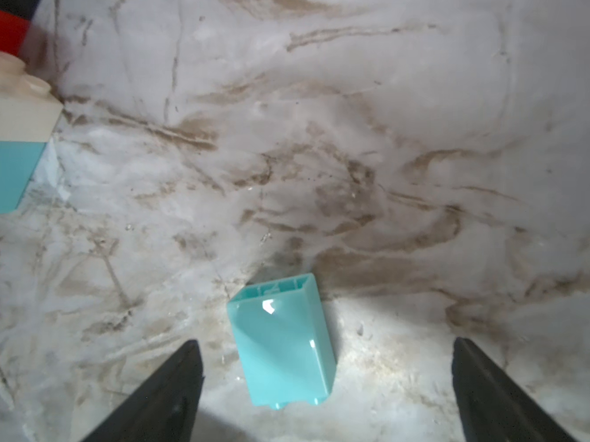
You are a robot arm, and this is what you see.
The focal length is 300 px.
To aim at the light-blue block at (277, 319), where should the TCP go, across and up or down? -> Move the gripper 1.9 cm left and 0.0 cm up.
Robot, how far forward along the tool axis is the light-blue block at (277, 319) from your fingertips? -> That'd be 1.3 cm.
